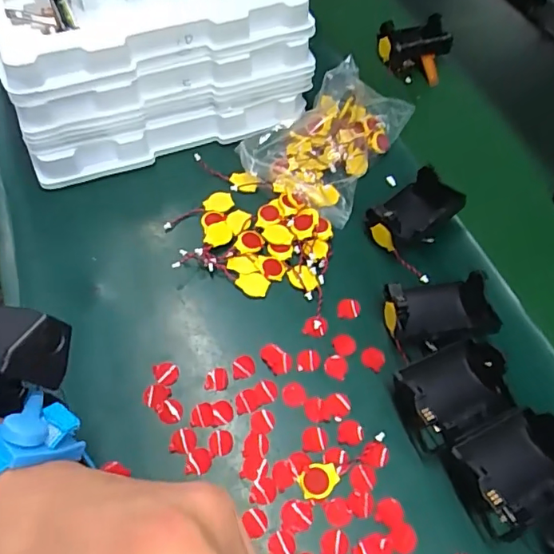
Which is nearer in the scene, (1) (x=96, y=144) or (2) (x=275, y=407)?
(2) (x=275, y=407)

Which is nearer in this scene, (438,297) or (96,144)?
(438,297)

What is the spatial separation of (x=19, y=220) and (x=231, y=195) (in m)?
0.18

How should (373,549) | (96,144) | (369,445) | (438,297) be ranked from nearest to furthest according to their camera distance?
(373,549), (369,445), (438,297), (96,144)

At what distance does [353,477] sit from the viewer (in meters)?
0.32

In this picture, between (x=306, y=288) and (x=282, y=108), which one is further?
(x=282, y=108)

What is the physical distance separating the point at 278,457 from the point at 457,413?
0.387ft

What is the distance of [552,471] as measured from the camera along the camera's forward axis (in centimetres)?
30.8

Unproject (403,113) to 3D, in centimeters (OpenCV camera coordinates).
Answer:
(11.9, -15.4, 48.3)

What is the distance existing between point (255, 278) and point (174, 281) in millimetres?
62

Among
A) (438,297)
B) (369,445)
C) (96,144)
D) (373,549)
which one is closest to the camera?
(373,549)

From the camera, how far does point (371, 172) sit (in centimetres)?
44.7

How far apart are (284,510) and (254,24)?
1.169 feet

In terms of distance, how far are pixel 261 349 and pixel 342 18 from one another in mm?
565

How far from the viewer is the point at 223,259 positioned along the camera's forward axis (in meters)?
0.39

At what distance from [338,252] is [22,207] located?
26.9 centimetres

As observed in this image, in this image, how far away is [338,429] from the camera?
0.33 m

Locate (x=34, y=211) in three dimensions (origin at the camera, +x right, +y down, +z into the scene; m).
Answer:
(-0.207, -0.056, 0.437)

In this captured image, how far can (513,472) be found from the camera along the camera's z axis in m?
0.31

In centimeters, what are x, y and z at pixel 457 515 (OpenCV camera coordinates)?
(10.8, 14.4, 30.8)

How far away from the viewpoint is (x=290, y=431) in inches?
12.99

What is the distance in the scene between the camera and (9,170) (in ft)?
1.39

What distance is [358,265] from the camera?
404 mm
